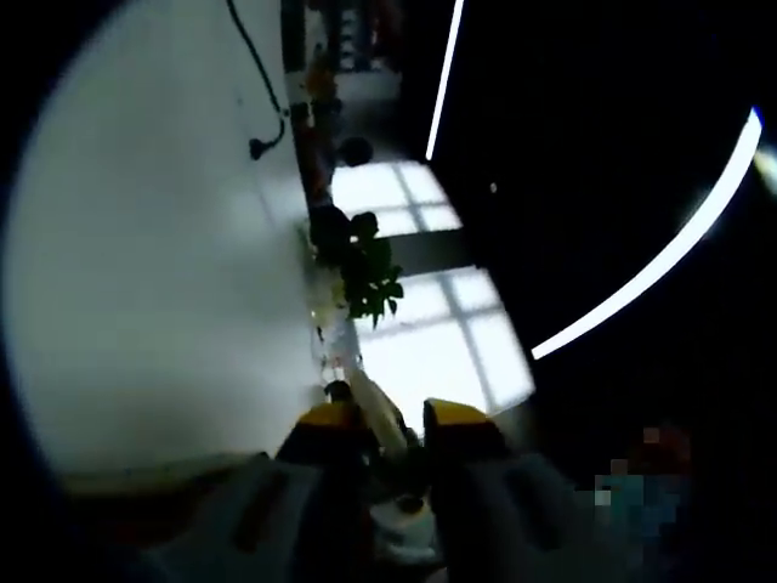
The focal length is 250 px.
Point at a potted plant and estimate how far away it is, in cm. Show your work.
Position in the image: (346, 243)
Endpoints: (337, 270), (388, 245)
Size in the image = sqrt((388 - 337)^2 + (270 - 245)^2) = 57 px
Real size ≈ 22.0 cm
Depth = focal length * real size / size in the image = 250 * 22.0 / 57 = 96.5 cm
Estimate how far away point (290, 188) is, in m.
0.721
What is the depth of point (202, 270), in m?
0.170
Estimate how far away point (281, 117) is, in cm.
28.4
